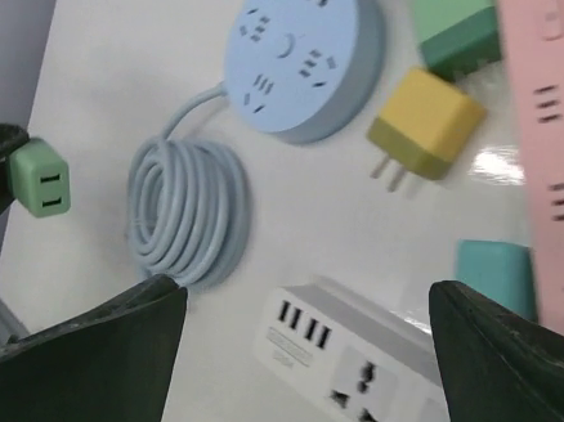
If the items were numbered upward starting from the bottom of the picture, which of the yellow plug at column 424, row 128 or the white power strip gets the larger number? the yellow plug
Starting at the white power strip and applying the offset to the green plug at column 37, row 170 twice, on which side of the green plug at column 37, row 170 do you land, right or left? left
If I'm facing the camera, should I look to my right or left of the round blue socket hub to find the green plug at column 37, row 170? right
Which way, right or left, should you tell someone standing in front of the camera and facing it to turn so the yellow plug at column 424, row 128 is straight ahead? left
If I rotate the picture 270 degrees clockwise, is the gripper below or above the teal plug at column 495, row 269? below
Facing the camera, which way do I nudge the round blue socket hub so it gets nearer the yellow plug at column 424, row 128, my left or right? left
